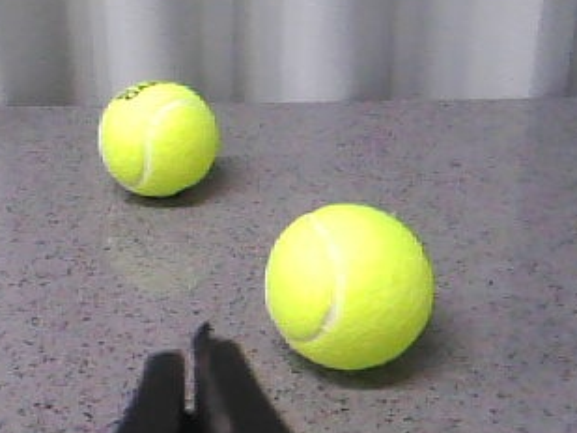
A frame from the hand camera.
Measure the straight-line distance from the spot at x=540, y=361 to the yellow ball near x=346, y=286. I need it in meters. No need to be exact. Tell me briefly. Between the spot at x=540, y=361 and the yellow ball near x=346, y=286, the distance is 0.10 m.
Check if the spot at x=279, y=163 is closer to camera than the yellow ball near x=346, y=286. no
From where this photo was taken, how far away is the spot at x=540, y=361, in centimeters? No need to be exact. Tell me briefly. The distance from the camera to the spot at x=540, y=361 is 40 cm.
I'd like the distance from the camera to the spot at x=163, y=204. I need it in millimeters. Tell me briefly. In this image, the depth of the spot at x=163, y=204 is roughly 528 mm.
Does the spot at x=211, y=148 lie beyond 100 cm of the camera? no
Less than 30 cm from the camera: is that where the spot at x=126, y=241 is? no
